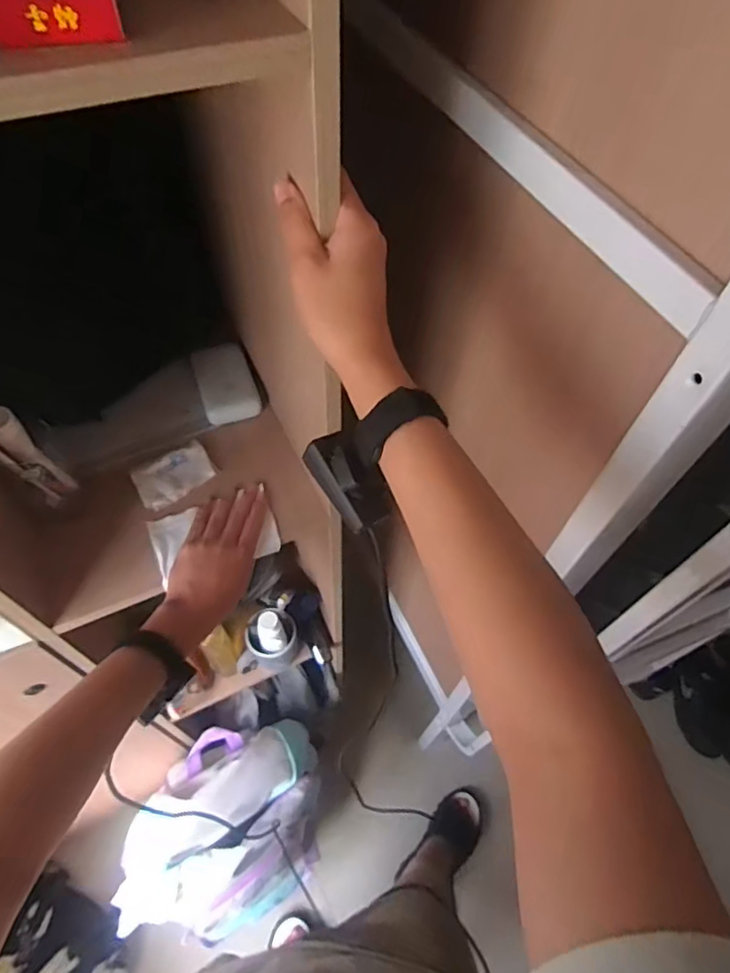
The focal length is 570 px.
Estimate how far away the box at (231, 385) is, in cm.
76.6
